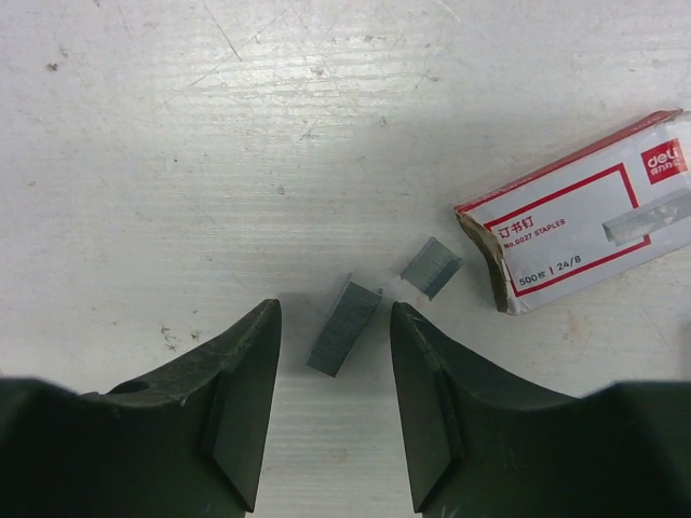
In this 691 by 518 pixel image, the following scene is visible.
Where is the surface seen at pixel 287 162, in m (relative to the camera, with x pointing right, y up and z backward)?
(-0.018, 0.031, -0.139)

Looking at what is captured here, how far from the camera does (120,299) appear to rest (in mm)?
157

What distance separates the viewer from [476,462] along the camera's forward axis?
0.059 meters

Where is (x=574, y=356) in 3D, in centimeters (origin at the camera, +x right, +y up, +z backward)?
(8.2, -3.5, -15.0)

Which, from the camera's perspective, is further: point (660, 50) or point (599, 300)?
point (599, 300)

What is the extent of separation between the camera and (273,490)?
0.175m

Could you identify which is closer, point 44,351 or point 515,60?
point 515,60

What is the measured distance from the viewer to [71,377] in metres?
0.168

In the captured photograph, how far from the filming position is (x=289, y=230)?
5.71 inches

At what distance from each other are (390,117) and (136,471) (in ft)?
0.375

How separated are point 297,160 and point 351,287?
0.153 ft

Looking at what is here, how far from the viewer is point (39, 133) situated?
5.60 inches

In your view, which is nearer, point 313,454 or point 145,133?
point 145,133

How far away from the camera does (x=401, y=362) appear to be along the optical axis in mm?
126

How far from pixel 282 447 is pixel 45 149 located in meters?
0.139

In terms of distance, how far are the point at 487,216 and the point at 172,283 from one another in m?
0.111

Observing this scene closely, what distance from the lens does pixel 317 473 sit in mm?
171

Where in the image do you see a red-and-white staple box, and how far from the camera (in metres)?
[588,221], 0.126 metres
